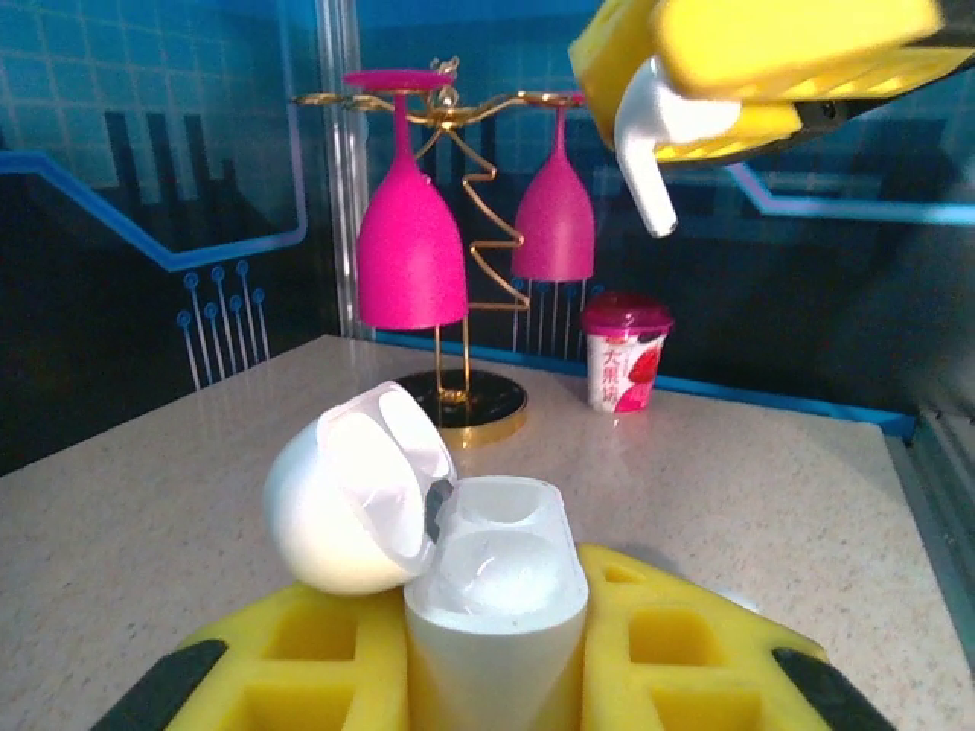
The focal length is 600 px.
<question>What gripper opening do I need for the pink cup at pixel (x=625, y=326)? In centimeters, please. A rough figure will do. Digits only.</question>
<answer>7</answer>
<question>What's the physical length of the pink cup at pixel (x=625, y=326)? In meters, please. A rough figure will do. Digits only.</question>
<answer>0.12</answer>
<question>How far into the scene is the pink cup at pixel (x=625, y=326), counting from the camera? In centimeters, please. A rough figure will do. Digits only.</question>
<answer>58</answer>
